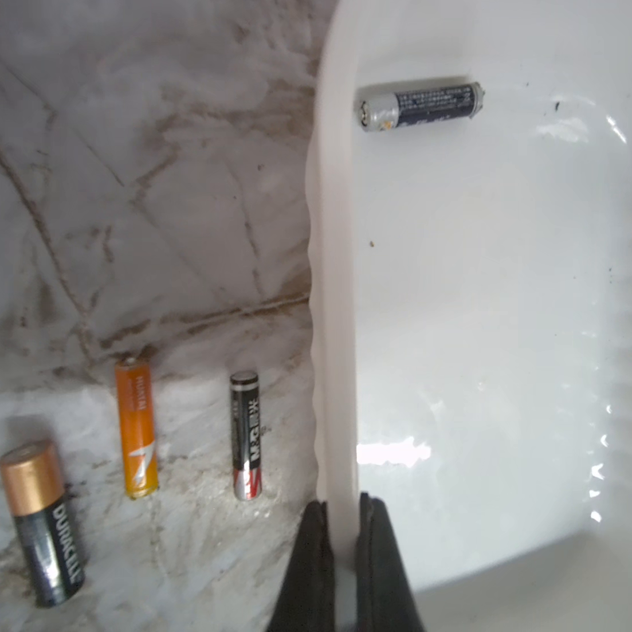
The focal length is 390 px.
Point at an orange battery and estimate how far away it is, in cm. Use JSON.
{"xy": [133, 370], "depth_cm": 12.2}
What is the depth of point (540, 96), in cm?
13.7
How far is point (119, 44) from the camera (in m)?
0.117
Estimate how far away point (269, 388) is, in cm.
14.4
